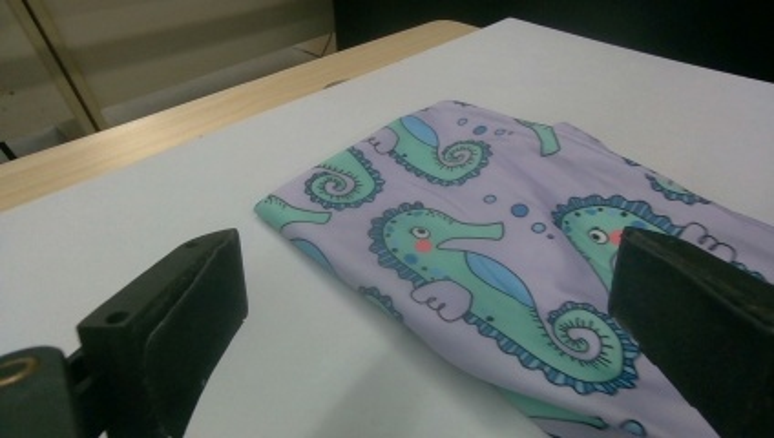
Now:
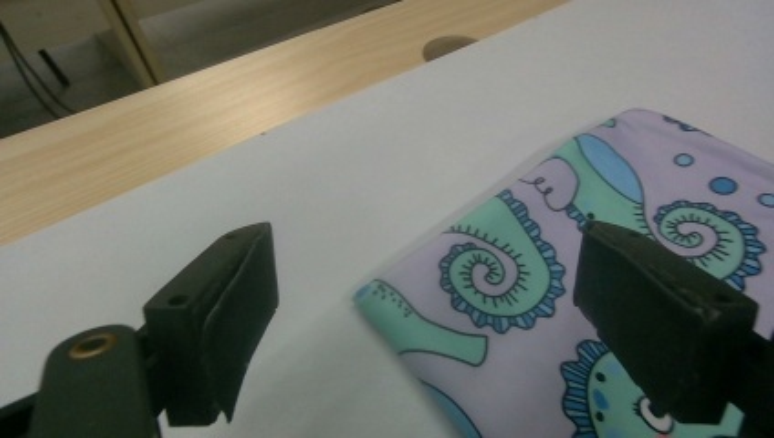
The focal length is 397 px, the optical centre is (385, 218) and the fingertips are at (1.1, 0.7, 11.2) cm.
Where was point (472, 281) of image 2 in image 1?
[324, 189]
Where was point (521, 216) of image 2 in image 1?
[359, 157]
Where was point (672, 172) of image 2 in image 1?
[455, 128]
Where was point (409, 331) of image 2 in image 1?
[286, 215]
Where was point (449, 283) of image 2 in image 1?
[310, 191]
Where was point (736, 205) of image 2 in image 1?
[484, 137]
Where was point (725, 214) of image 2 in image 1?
[477, 142]
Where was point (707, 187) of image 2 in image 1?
[472, 132]
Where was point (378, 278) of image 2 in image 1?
[269, 194]
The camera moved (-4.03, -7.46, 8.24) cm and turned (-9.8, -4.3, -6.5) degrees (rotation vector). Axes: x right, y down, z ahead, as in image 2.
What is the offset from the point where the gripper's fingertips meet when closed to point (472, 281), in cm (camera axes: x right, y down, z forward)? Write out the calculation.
In image 1: (324, 189)
Lens distortion: small
With the camera's turn undone = (324, 189) rotated by (9.8, 4.3, 6.5) degrees = (361, 115)
Parallax in y = 115 - 281 = -166 px
Pixels from centre = 115 - 218 = -103 px
Depth = (focal length * move down - pixels from centre * move ahead) / parallax = (397 * (-7.46) - (-103) * 8.24) / (-166) = (-2961.62 - (-848.72)) / (-166) = -2112.9 / (-166) = 12.7 cm
Right of the camera = (x - centre x) * depth / focal length = (472 - 385) * 12.7 / 397 = 2.8 cm
Down from the camera = (y - centre y) * depth / focal length = (281 - 218) * 12.7 / 397 = 2.0 cm
From the fingertips = (right, down, depth) - fingertips = (2.8, 2.0, 12.7) - (1.1, 0.7, 11.2) = (1.7, 1.3, 1.5) cm
Between the fingers? maybe
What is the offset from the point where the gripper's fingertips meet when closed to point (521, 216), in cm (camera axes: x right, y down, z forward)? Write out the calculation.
In image 1: (359, 157)
Lens distortion: small
With the camera's turn undone = (359, 157) rotated by (9.8, 4.3, 6.5) degrees = (400, 84)
Parallax in y = 84 - 216 = -132 px
Pixels from centre = 84 - 218 = -134 px
Depth = (focal length * move down - pixels from centre * move ahead) / parallax = (397 * (-7.46) - (-134) * 8.24) / (-132) = (-2961.62 - (-1104.16)) / (-132) = -1857.46 / (-132) = 14.1 cm
Right of the camera = (x - centre x) * depth / focal length = (521 - 385) * 14.1 / 397 = 4.8 cm
Down from the camera = (y - centre y) * depth / focal length = (216 - 218) * 14.1 / 397 = -0.1 cm
From the fingertips = (right, down, depth) - fingertips = (4.8, -0.1, 14.1) - (1.1, 0.7, 11.2) = (3.7, -0.8, 2.9) cm
Between the fingers? no
